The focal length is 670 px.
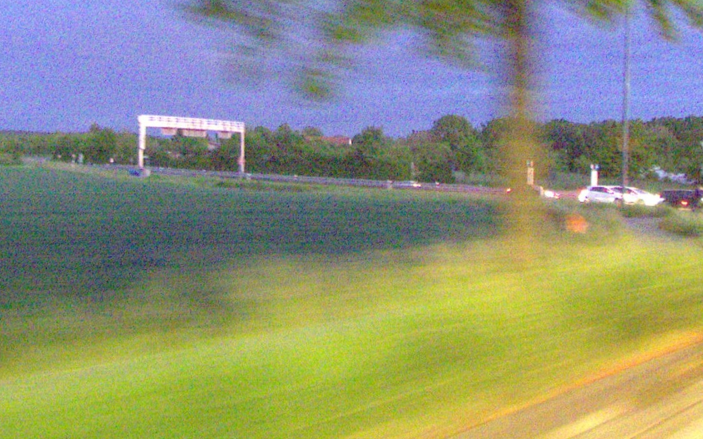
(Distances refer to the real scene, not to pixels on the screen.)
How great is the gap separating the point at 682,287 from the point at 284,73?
16.1ft

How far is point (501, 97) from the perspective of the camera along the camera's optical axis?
655 centimetres

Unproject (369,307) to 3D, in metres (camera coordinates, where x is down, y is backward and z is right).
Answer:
(1.86, -15.00, 0.35)

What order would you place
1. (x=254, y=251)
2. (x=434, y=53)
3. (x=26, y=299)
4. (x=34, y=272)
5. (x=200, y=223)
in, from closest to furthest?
(x=434, y=53) → (x=26, y=299) → (x=34, y=272) → (x=254, y=251) → (x=200, y=223)

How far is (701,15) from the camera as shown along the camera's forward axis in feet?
29.1

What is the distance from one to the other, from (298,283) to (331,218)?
1757 cm

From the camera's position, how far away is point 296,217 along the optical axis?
31.8m

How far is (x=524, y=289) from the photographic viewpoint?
6538mm

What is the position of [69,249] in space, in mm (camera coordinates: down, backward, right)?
(892, -19780, -8611)

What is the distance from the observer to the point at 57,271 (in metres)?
15.7

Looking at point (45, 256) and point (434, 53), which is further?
point (45, 256)

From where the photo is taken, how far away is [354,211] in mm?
36642

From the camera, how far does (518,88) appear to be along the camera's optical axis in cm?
669

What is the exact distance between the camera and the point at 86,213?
33242 mm

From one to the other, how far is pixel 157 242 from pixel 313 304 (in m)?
9.90

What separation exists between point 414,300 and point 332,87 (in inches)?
330

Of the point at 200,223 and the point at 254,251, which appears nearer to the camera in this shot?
the point at 254,251

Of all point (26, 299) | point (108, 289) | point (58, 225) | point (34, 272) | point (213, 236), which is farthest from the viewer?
point (58, 225)

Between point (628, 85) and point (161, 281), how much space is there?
113 ft

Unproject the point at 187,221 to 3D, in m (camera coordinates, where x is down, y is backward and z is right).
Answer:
(0.07, -29.90, -7.50)

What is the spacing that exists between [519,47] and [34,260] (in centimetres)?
1471

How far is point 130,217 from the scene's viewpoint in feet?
104

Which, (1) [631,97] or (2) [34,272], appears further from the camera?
(1) [631,97]
